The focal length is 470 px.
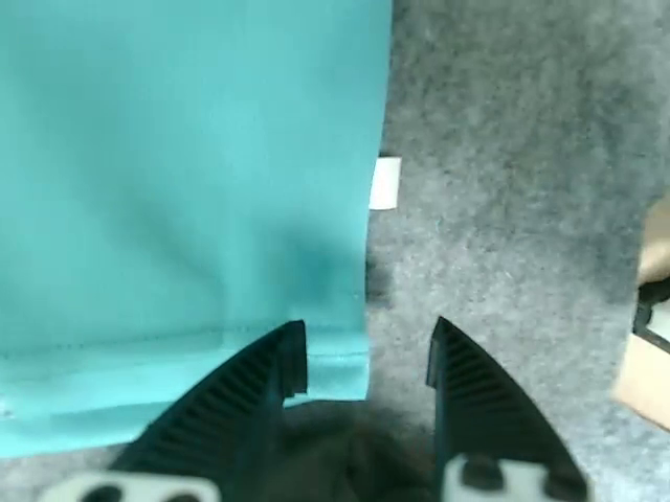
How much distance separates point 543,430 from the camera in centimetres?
8.7

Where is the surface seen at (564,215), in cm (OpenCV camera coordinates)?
(7.4, -1.2, 15.1)

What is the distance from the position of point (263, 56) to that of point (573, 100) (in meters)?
0.089

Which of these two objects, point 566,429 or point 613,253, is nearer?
point 613,253

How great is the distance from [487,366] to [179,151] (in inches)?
3.63

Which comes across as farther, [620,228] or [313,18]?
[620,228]

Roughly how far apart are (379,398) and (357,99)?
3.91 inches

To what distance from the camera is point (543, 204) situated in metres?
0.148

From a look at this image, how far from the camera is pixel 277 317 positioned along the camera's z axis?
5.72 inches

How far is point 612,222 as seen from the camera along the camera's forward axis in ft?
0.513

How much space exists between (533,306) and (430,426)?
57 mm

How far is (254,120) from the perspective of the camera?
4.81 inches

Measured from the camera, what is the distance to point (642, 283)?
0.169 meters

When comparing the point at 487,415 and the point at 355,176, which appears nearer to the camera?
the point at 487,415

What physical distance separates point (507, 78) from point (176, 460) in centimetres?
12.1

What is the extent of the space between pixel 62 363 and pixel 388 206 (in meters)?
0.103

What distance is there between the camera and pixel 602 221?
0.156 metres

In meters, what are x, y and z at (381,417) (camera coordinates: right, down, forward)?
(0.017, 0.059, 0.167)

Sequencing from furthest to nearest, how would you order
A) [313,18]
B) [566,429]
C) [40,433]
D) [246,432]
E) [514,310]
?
[566,429], [514,310], [40,433], [313,18], [246,432]

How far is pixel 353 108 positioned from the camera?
125 millimetres

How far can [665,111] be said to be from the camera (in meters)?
0.143

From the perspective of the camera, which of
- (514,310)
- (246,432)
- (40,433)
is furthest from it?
(514,310)

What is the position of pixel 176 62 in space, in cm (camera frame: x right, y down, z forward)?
(-3.8, -4.6, 11.4)
